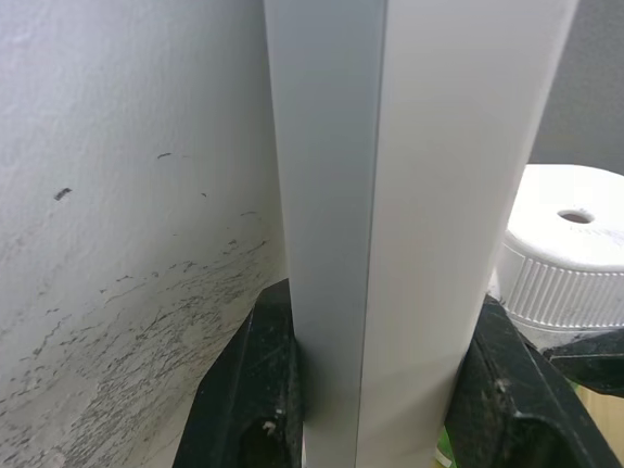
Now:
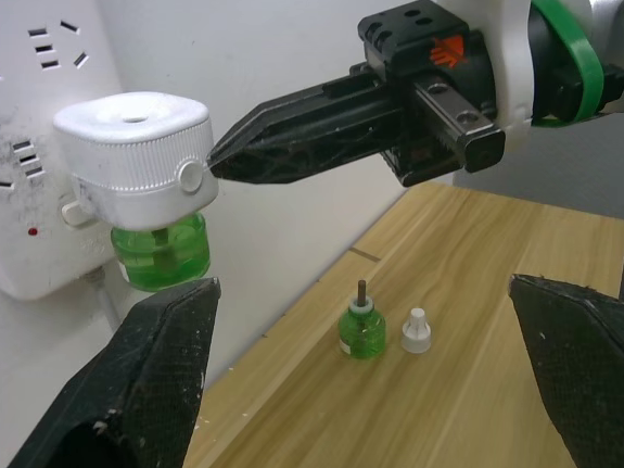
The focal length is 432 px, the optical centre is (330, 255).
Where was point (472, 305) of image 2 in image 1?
hidden
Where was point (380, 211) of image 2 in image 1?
hidden
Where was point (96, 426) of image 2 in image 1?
on the gripper
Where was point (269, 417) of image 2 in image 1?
out of view
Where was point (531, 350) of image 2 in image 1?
on the gripper
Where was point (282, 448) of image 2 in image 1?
out of view
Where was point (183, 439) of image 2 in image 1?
on the gripper
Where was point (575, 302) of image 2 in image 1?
on the gripper
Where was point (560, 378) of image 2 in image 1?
on the gripper
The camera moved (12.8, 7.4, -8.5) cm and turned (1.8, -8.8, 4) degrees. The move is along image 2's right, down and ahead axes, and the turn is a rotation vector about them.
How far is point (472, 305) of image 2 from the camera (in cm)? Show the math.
Match in image 1: hidden, so can't triangulate
Estimated depth ≈ 44.6 cm
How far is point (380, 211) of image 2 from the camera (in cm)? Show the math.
Match in image 1: hidden, so can't triangulate
Estimated depth ≈ 62.7 cm
